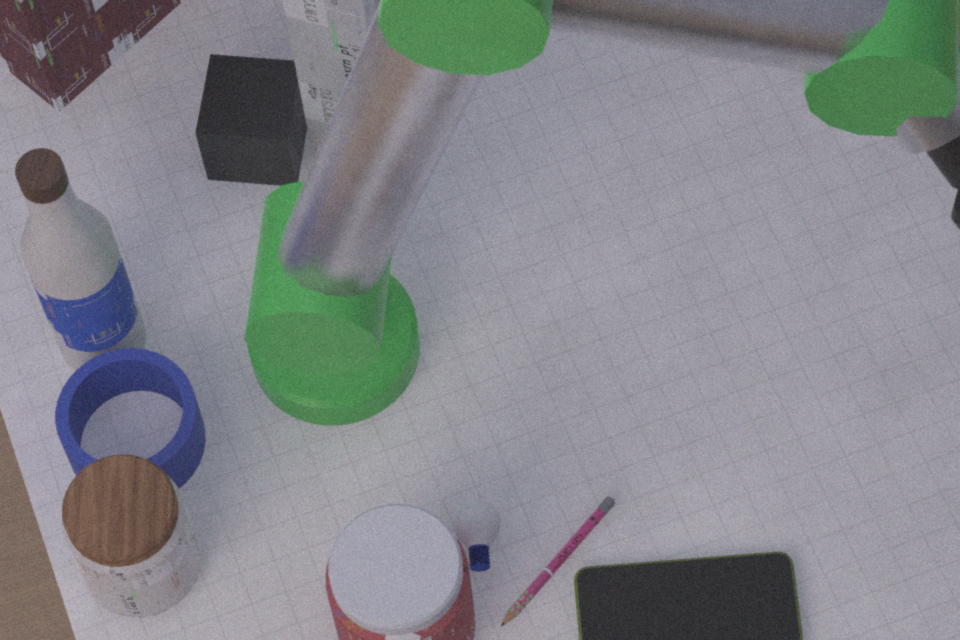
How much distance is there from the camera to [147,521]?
166.6 cm

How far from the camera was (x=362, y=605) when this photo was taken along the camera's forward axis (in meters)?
1.624

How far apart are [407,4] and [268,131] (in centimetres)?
49.5

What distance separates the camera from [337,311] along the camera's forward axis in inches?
66.00

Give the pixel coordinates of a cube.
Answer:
[251, 121]

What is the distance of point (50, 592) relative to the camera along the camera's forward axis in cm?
275.8

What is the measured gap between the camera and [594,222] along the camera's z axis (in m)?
1.864

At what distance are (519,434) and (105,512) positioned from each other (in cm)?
29.1

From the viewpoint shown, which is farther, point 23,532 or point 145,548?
point 23,532

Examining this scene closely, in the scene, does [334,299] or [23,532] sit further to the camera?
[23,532]

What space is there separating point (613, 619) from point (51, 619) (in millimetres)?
1157

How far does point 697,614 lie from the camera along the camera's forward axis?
1720 millimetres

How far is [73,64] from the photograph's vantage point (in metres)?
1.899

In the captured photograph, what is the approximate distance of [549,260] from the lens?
1.852 meters

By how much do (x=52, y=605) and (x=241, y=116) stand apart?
104.7 centimetres

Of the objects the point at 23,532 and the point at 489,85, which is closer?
the point at 489,85

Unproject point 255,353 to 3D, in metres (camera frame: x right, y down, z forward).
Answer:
(-0.146, 0.022, 1.731)

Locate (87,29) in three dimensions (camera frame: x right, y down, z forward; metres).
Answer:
(-0.277, -0.205, 1.885)
